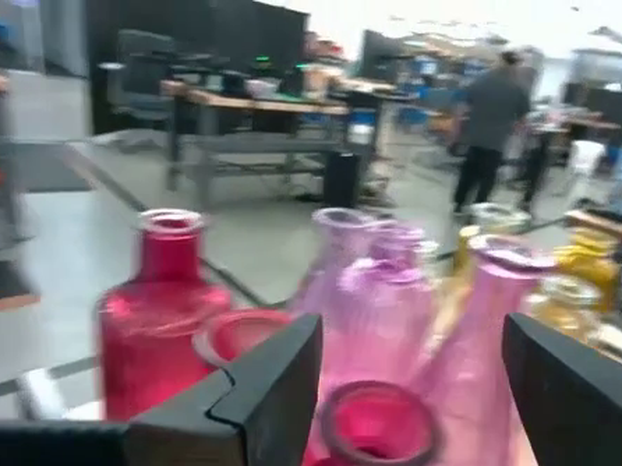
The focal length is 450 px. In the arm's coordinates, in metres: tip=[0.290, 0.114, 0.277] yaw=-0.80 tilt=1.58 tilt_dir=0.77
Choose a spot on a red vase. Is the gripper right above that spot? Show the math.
Red vase: at (158, 328)
Spot straight below the gripper: (387, 461)
Error right in the image ≈ -0.094 m
Error up in the image ≈ 0.071 m
Image right, in the arm's axes = (cos(yaw), sin(yaw)) = (cos(-0.80), sin(-0.80)) = (0.697, -0.717)
Image up, in the arm's axes = (-sin(yaw), cos(yaw)) = (0.717, 0.697)
Move = error right * image right + error up * image up = -0.094 * (0.697, -0.717) + 0.071 * (0.717, 0.697) = (-0.015, 0.117) m
Target = tip + move = (0.290, 0.114) + (-0.015, 0.117) = (0.275, 0.231) m
Length of the move = sqrt((-0.015)^2 + 0.117^2) = 0.118 m
Lined up (within 0.02 m)? 0.118 >= 0.02, so no
